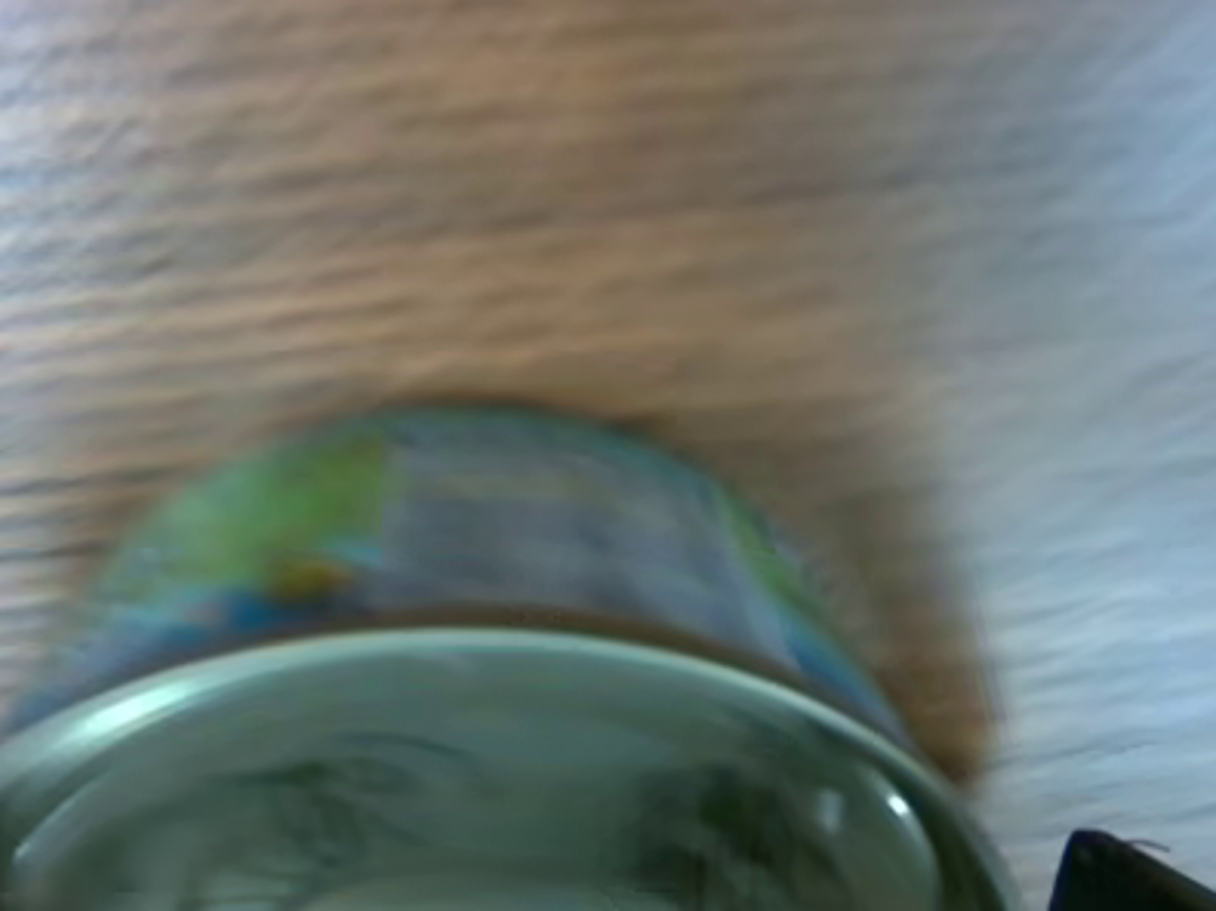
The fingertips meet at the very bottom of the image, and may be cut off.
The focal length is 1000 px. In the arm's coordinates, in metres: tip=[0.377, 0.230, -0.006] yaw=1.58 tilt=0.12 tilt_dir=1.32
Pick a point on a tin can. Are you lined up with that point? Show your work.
Tin can: pixel (450, 789)
Where the gripper would land: (567, 873)
Offset right in the image ≈ -0.010 m
Offset up in the image ≈ 0.020 m
Image right, in the arm's axes = (cos(yaw), sin(yaw)) = (cos(1.58), sin(1.58)) = (-0.009, 1.000)
Image up, in the arm's axes = (-sin(yaw), cos(yaw)) = (-1.000, -0.009)
Move = offset right × image right + offset up × image up = -0.010 × (-0.009, 1.000) + 0.020 × (-1.000, -0.009) = (-0.020, -0.010) m
Goal = tip + move = (0.377, 0.230) + (-0.020, -0.010) = (0.357, 0.220) m
Length of the move = √((-0.020)² + (-0.010)²) = 0.022 m
Lined up (within 0.02 m)? 0.022 ≥ 0.02, so no
